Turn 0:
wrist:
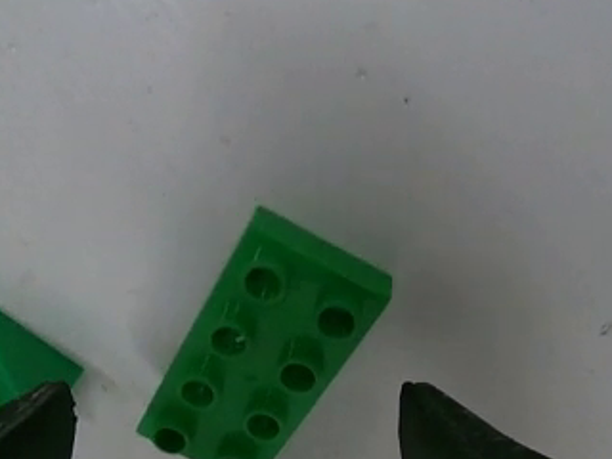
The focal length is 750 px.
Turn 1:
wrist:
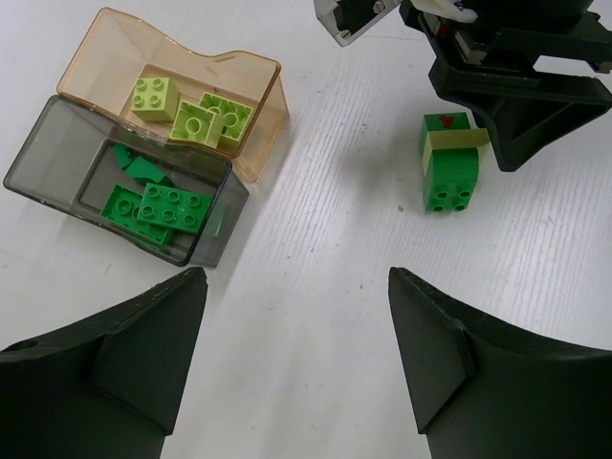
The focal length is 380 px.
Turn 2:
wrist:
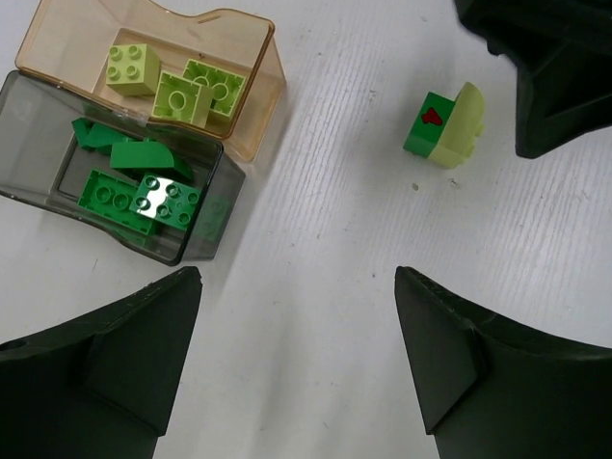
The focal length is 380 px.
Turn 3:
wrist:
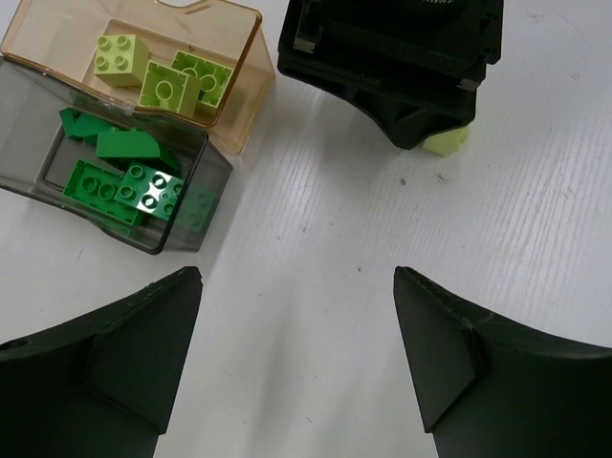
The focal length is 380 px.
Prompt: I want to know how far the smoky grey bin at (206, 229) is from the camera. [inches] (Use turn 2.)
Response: 9.6 in

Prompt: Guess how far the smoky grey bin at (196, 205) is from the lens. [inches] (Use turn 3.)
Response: 9.5 in

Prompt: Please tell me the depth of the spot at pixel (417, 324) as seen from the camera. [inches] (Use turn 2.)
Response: 4.6 in

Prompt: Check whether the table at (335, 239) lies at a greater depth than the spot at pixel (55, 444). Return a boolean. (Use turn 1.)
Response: true

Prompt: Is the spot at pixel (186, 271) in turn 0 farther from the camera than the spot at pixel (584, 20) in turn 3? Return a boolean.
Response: false

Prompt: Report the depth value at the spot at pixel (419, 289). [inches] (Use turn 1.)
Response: 4.5 in

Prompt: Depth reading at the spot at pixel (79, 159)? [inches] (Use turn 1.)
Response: 12.8 in

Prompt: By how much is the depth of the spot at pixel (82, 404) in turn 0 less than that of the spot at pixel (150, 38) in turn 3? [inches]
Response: 4.8 in

